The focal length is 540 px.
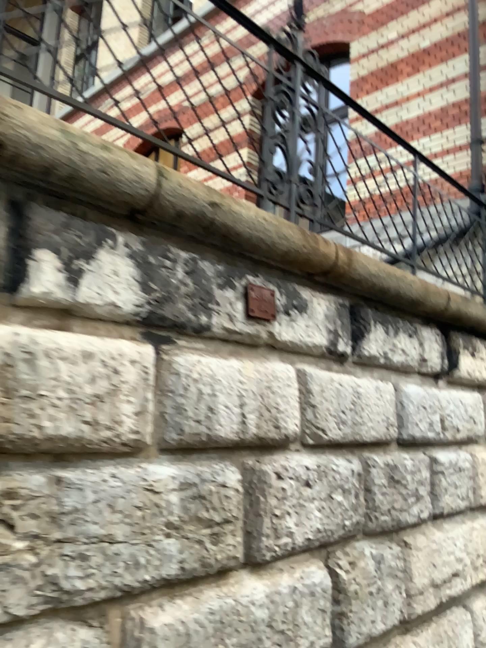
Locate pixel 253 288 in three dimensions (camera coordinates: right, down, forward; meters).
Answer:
(0.05, -0.13, 2.41)

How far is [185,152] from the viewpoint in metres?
2.32

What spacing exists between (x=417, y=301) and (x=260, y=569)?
1.84 meters

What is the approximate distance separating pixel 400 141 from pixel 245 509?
105 inches

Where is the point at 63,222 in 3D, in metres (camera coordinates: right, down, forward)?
(-0.58, -0.31, 1.75)

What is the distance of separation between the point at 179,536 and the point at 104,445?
43 cm

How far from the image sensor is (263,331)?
7.89 feet

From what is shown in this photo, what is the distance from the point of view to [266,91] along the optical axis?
2744mm

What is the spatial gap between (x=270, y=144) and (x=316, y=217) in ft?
1.64

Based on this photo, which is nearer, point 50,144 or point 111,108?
point 50,144

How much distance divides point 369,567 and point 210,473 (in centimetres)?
118

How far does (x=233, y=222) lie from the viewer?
2205 mm

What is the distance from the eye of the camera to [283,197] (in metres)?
2.78

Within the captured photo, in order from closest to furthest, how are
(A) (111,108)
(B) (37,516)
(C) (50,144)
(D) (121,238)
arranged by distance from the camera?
(B) (37,516) → (C) (50,144) → (D) (121,238) → (A) (111,108)

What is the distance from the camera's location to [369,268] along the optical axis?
2.99m

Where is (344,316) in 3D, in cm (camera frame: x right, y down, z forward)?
(57, 0, 297)

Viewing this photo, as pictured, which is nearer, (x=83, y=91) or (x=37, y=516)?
(x=37, y=516)

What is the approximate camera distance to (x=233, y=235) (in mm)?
2256

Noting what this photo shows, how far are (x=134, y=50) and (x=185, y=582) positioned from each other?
2040mm

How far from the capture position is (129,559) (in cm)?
170

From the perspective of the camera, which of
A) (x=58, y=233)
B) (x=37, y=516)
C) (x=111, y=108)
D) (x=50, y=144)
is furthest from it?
(x=111, y=108)

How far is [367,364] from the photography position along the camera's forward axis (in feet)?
10.2

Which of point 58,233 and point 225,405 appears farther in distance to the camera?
point 225,405
